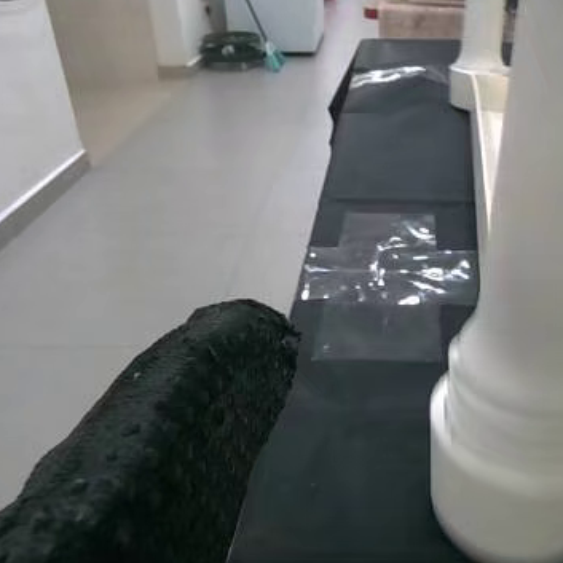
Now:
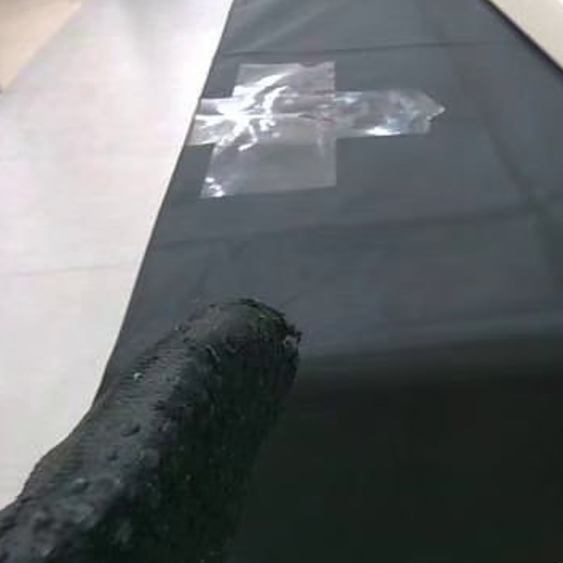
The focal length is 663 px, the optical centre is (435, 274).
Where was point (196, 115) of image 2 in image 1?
[306, 264]
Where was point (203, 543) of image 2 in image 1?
on the gripper
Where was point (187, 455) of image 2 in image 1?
on the gripper
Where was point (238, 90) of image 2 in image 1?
[345, 240]
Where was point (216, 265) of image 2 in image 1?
[330, 442]
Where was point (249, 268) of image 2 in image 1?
[362, 449]
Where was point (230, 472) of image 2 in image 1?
on the gripper
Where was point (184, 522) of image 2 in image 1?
on the gripper
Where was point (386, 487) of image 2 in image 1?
out of view
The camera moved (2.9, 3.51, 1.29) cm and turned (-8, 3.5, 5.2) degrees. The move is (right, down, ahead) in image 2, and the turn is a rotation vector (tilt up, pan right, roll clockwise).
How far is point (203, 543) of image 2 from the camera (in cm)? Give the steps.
Same point in image 1: it moves with the camera, so can't triangulate
Estimated depth: about 7.1 cm
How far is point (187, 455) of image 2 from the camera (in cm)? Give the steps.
Same point in image 1: it moves with the camera, so can't triangulate
Estimated depth: about 6.8 cm
